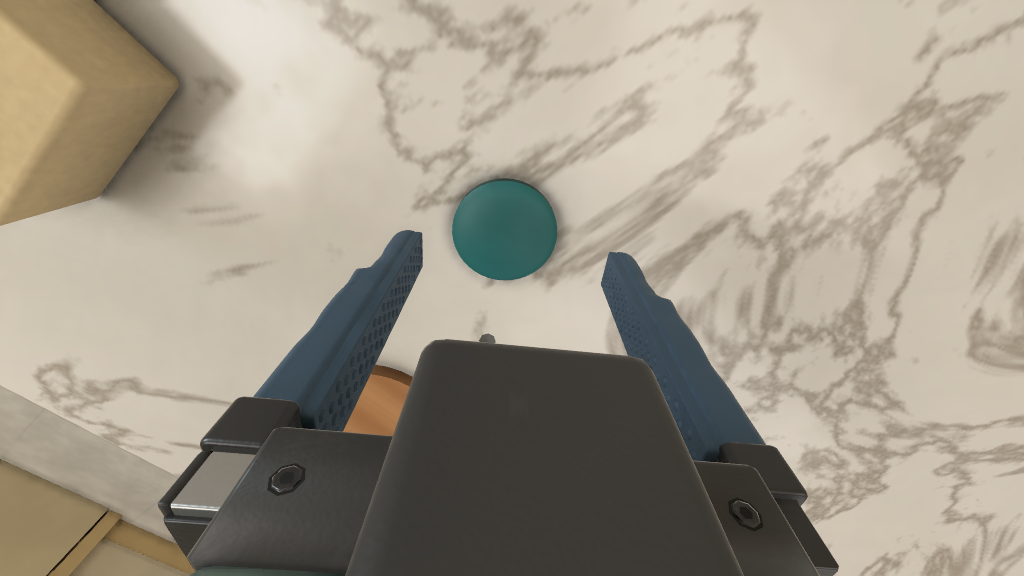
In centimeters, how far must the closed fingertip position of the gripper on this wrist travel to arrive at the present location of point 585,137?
8.0

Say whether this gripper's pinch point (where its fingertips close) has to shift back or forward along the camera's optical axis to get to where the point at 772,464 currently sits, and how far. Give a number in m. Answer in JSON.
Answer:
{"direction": "back", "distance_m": 0.093}

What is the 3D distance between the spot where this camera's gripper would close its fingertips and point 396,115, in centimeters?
9.8

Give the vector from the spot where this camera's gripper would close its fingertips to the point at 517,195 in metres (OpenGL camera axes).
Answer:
(0.002, 0.036, -0.034)

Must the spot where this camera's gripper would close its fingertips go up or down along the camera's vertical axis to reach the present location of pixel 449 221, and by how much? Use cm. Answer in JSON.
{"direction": "up", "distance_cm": 2.5}

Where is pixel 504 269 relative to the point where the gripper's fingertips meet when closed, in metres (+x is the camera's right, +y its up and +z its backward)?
(-0.006, -0.002, -0.055)

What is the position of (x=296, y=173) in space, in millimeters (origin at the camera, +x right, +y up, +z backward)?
(-117, 62, -206)

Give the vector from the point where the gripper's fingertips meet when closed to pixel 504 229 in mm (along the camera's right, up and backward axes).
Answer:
(-5, 20, -43)

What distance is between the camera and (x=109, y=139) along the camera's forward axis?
17.7 cm

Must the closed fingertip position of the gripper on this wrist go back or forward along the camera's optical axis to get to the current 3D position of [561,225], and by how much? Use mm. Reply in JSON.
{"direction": "forward", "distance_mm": 52}

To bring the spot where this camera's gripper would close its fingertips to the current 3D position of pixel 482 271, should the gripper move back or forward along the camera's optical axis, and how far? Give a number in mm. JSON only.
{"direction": "forward", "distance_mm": 56}

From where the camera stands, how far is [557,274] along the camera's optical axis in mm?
235

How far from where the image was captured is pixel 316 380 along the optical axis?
0.273 ft

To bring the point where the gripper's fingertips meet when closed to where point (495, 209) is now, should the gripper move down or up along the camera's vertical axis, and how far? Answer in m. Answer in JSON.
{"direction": "up", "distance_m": 0.030}

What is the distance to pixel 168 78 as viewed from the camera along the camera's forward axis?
177mm

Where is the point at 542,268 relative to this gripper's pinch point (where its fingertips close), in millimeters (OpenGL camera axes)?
(18, -1, -65)

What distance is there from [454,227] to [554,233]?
0.186 ft

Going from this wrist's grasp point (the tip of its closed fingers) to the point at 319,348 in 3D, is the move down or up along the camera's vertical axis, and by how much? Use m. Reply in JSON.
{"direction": "down", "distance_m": 0.028}

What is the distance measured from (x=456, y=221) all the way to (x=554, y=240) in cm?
5.6

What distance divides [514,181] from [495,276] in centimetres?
5.7
